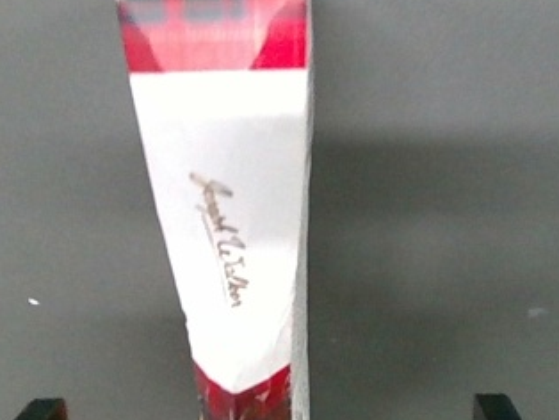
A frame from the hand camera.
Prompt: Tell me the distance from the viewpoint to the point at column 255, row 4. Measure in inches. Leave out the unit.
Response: 5.8

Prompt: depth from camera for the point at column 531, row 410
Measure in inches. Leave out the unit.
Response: 11.7

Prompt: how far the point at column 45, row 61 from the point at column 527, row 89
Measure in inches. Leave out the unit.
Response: 7.0

